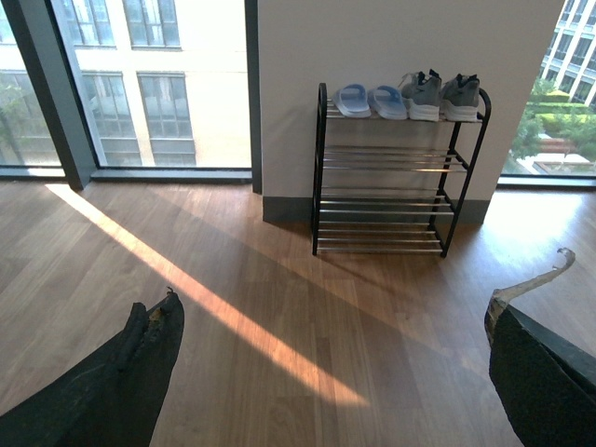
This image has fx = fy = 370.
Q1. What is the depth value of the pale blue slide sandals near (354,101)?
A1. 110.0 cm.

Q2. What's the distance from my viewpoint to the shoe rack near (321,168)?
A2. 121.2 cm.

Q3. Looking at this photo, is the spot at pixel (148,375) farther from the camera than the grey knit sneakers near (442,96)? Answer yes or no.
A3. No.

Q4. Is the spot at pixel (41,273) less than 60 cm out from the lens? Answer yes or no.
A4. No.

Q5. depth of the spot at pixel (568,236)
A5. 141.3 cm.

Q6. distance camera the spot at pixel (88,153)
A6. 175.5 cm.

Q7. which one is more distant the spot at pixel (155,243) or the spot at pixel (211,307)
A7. The spot at pixel (155,243).

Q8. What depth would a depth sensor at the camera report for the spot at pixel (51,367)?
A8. 88.6 cm.

